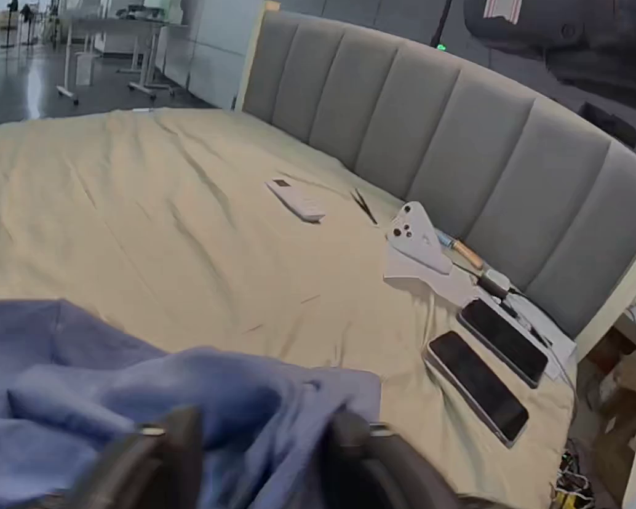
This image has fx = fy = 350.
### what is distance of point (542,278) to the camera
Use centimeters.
60.6 cm

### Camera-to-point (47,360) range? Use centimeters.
21.6 cm

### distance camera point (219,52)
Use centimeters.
264.1 cm

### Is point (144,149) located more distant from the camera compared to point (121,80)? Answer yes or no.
no

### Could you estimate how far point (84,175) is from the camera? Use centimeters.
47.3 cm

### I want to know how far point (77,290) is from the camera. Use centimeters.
29.7 cm

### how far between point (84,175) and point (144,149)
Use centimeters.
17.3 cm

